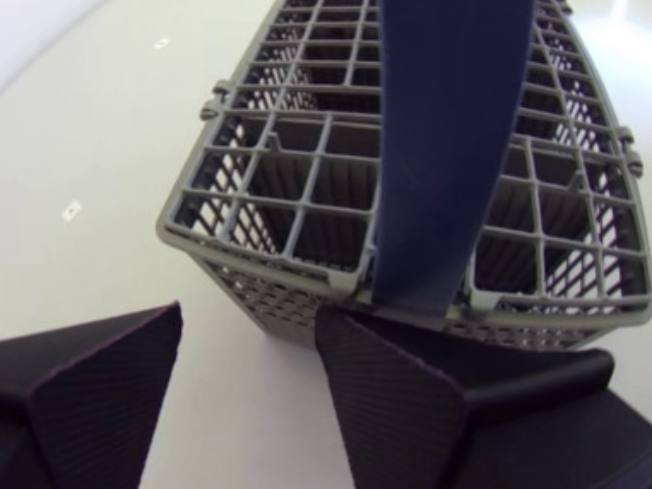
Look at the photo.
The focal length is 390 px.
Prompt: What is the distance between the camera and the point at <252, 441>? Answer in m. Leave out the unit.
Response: 0.183

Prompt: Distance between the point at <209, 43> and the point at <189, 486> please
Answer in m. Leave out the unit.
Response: 0.396

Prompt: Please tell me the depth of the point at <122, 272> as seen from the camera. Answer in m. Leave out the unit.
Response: 0.237

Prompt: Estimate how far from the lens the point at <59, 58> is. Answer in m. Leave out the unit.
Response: 0.412

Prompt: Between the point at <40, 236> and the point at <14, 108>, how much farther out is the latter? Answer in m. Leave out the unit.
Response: 0.110

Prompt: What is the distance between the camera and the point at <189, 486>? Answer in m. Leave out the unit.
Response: 0.171

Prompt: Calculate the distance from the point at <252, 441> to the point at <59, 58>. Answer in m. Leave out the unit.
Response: 0.553

